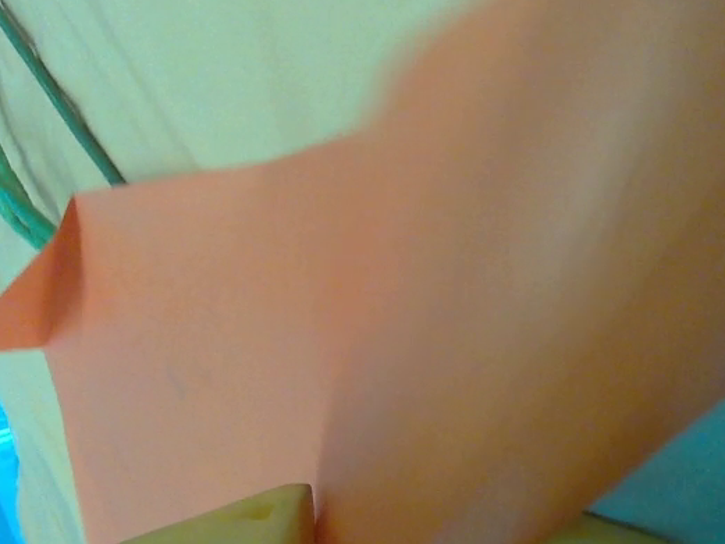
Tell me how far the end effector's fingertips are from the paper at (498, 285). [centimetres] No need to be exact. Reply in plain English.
The straight-line distance between the gripper tips and the paper at (498, 285) is 4 centimetres.

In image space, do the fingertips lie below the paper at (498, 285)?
Yes.

